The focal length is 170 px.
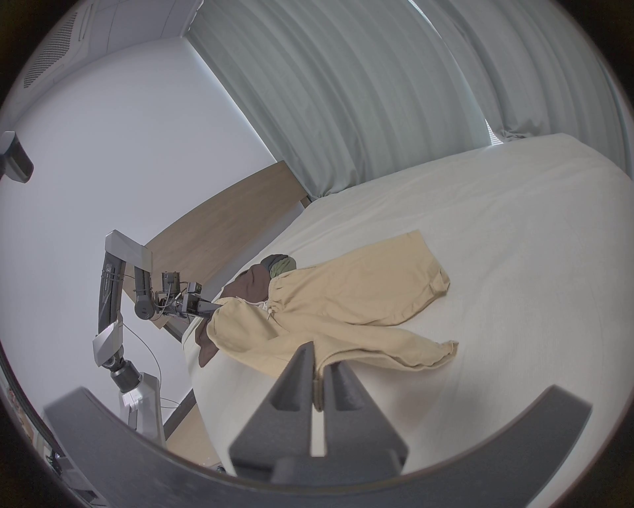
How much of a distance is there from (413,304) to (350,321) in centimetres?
11.5

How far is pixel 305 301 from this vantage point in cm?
41.6

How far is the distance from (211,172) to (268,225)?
1.923 ft

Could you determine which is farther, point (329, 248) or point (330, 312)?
point (329, 248)

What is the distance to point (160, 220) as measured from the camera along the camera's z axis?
0.80 meters

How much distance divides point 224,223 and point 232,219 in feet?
0.22

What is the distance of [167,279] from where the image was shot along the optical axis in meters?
0.40

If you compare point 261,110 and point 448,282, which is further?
point 261,110

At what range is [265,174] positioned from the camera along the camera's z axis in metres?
1.28

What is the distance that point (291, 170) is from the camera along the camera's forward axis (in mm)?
1428

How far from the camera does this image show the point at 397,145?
917mm

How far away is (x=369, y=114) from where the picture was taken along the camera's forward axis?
0.87 meters

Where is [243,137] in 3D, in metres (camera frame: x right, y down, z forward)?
(-0.621, -1.002, 1.220)

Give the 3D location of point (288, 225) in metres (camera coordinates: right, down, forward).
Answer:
(-0.229, -0.237, 1.375)

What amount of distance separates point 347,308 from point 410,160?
109.5 centimetres

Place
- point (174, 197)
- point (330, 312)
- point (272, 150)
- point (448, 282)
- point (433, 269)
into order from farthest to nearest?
point (272, 150) > point (174, 197) > point (330, 312) > point (433, 269) > point (448, 282)

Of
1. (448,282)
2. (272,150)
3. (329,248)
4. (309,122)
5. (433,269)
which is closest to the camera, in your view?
(448,282)

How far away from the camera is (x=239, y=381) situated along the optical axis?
1.060 feet

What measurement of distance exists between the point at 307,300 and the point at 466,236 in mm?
398

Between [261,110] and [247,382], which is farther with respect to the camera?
[261,110]

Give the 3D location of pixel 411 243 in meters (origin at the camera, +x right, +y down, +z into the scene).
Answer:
(0.227, -0.025, 0.375)

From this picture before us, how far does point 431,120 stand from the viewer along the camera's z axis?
2.317 feet

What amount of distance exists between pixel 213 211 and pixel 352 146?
3.433 feet
